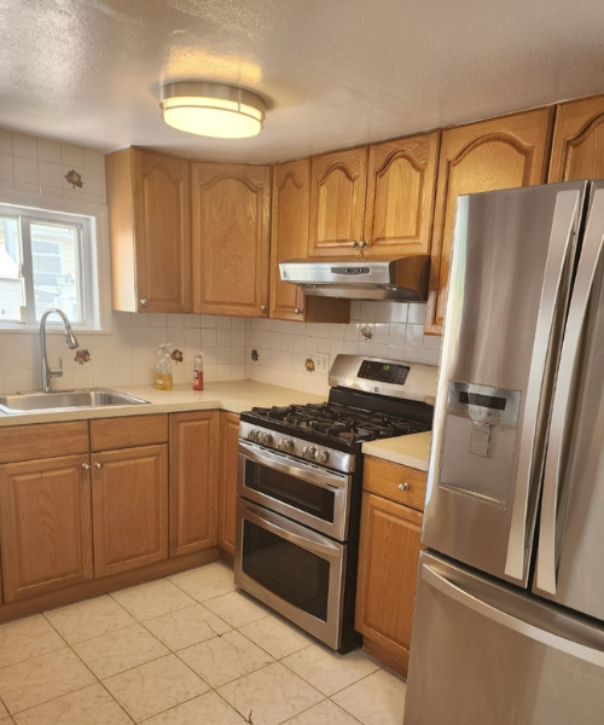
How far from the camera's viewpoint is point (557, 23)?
126 cm

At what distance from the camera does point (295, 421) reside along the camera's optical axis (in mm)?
2225

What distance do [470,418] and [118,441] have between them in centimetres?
163

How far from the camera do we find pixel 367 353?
2.66m

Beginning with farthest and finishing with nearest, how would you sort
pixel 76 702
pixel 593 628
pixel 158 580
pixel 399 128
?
pixel 158 580, pixel 399 128, pixel 76 702, pixel 593 628

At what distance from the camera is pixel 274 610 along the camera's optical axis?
92.2 inches

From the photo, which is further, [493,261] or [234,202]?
[234,202]

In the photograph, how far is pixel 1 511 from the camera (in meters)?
2.10

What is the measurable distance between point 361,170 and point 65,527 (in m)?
2.07

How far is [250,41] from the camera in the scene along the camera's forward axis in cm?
142

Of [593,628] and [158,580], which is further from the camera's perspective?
[158,580]

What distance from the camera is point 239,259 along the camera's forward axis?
2.81 m

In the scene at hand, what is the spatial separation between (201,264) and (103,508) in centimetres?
134

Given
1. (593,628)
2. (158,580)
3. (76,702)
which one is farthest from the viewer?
(158,580)

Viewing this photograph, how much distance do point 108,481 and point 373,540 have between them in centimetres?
125

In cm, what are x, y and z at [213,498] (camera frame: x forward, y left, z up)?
(270, 47, -72)

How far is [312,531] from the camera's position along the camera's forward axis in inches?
82.3

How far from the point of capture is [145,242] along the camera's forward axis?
2.63m

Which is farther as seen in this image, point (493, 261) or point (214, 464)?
point (214, 464)

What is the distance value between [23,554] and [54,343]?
1046mm

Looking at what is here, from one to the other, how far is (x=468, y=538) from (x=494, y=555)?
0.08 m

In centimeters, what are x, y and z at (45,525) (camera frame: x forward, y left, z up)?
(221, 111, -70)

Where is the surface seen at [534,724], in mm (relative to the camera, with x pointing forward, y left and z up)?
(1329, -605, -942)
